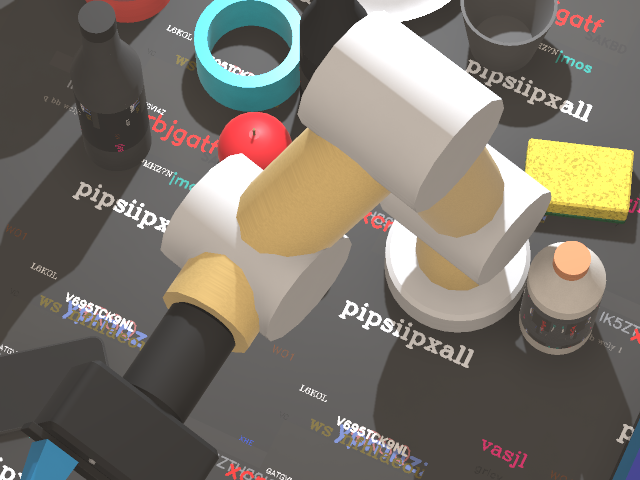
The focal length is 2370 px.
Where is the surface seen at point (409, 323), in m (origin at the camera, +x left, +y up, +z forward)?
(-0.077, -0.072, 2.046)

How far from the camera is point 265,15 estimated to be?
213.6cm

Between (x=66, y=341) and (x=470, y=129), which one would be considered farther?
(x=66, y=341)

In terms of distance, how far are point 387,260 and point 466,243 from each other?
0.154m

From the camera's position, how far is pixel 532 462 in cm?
199.7

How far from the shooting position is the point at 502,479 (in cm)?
199.1

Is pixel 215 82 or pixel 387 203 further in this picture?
pixel 215 82

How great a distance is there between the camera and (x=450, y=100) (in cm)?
156.2

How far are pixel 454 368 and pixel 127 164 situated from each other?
0.341 meters

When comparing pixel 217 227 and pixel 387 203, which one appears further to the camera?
pixel 387 203

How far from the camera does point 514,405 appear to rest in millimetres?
2017

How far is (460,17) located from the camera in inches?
85.16

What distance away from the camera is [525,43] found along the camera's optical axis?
2.066 metres

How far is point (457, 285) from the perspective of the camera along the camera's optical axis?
2.010 meters

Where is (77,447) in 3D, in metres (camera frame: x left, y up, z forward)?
(0.168, -0.143, 1.638)

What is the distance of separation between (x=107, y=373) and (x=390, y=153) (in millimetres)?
259

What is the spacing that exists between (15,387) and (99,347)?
3.11 inches
